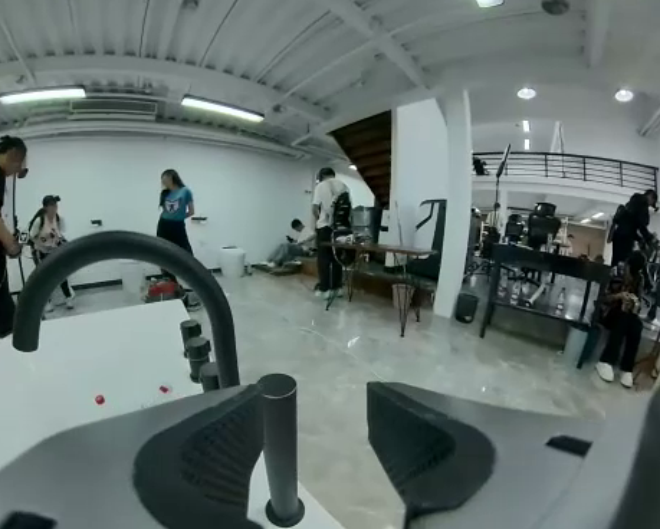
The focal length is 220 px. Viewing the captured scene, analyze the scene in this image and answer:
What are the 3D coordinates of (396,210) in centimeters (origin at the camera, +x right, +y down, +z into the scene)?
(94.3, -77.5, 302.5)

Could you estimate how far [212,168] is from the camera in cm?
367.9

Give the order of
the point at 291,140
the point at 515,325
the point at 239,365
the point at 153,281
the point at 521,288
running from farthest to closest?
1. the point at 291,140
2. the point at 153,281
3. the point at 515,325
4. the point at 521,288
5. the point at 239,365

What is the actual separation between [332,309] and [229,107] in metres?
3.06

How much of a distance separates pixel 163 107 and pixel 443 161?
470.9cm

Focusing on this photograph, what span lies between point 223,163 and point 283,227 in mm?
1909

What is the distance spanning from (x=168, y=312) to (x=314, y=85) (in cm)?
338.2

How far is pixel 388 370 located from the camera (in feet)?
4.42

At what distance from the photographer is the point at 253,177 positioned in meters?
4.29

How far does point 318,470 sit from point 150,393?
731 millimetres

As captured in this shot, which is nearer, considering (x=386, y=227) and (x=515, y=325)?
(x=515, y=325)

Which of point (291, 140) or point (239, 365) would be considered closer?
point (239, 365)

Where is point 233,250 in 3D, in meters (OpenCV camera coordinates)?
(-1.749, -0.266, 3.748)

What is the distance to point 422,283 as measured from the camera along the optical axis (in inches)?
104.14

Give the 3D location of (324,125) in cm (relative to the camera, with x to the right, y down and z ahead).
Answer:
(-7.9, -243.1, 348.6)

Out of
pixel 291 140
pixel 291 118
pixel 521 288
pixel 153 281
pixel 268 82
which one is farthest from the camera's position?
pixel 291 140

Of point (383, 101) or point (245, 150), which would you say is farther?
point (245, 150)

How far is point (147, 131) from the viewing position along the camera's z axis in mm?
2550

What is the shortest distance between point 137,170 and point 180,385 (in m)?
3.94

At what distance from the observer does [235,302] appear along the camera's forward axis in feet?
8.09

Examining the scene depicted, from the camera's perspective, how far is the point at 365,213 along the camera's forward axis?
14.348ft

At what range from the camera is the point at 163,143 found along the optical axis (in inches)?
116.94

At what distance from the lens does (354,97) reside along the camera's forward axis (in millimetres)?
2922
